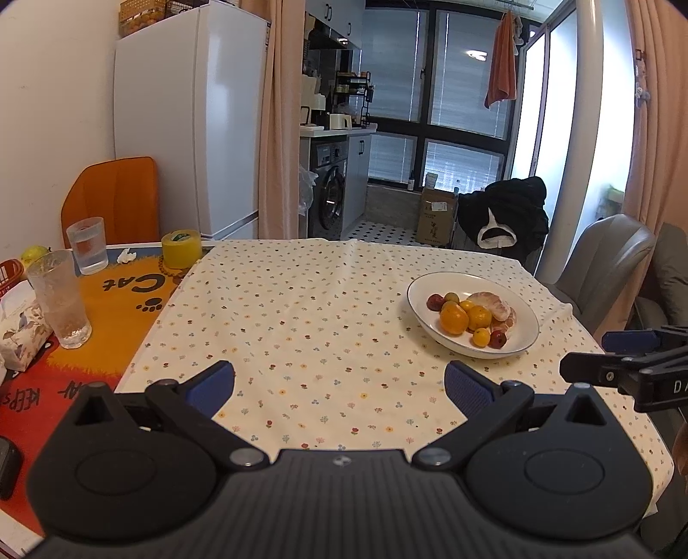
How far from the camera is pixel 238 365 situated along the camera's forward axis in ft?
1.12

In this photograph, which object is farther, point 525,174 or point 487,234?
point 525,174

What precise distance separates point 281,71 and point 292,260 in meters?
0.98

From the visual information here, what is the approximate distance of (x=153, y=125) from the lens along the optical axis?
0.90 meters

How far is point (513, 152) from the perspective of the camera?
2264 mm

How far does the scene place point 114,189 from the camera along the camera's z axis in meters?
0.93

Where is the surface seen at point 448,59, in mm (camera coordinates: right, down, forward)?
(945, -2019, 2187)

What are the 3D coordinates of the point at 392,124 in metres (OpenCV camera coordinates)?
(0.464, -1.499, 2.647)

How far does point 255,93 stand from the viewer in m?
1.05

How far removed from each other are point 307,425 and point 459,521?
278mm

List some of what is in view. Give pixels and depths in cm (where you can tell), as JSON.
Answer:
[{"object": "desk", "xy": [649, 446]}, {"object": "orange mat", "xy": [125, 297], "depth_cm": 45.0}, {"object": "flowered cloth", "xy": [301, 318], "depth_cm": 44.4}]

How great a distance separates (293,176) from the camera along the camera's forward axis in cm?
137.4

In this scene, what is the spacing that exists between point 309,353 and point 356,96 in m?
2.84

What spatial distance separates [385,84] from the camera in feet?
8.29

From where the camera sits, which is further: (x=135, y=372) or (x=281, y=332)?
(x=281, y=332)

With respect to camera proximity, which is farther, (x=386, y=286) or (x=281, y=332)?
(x=386, y=286)

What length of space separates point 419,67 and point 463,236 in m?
2.01

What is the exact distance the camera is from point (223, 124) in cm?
94.4
